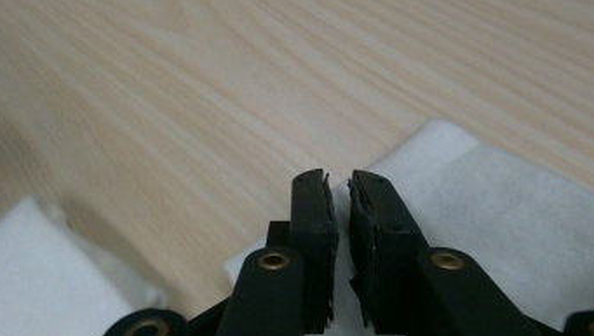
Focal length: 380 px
> Say which is more distant from the camera: the spot at pixel column 493, row 37 or the spot at pixel column 403, row 329.
the spot at pixel column 493, row 37
> Depth reading at the spot at pixel column 232, row 150?
133 mm
> Does the spot at pixel column 189, row 215 lie beyond 51 mm of the camera?
yep
> Find how much deeper the spot at pixel column 307, row 86 is than the spot at pixel column 27, row 324 in this image.
48 mm
> The spot at pixel column 189, row 215 to the spot at pixel column 493, row 37, how far?
135 mm
> How far does the spot at pixel column 537, row 244 lie from the point of view of this shot?
109 mm
> Any idea how far the spot at pixel column 537, row 244 is from the spot at pixel column 307, row 86?
93 mm
